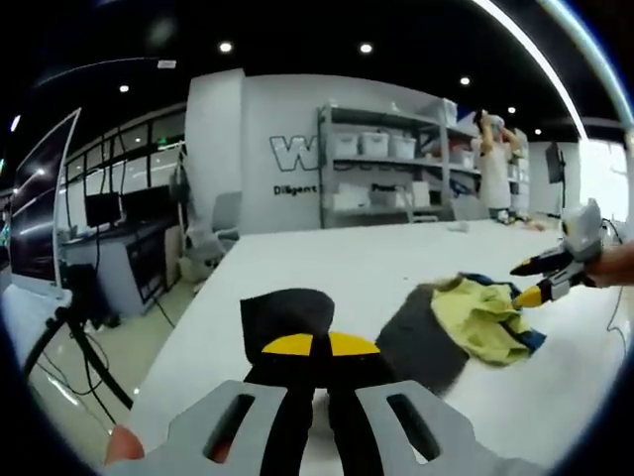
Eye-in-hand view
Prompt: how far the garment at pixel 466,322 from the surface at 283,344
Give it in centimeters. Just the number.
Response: 31.3

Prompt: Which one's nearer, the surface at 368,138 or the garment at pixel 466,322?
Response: garment at pixel 466,322

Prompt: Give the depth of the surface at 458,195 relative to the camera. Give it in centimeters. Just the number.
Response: 290.0

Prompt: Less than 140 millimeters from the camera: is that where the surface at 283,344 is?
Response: Yes

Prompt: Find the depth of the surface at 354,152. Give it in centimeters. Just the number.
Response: 204.0

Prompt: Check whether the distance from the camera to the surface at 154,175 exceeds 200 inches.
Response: No

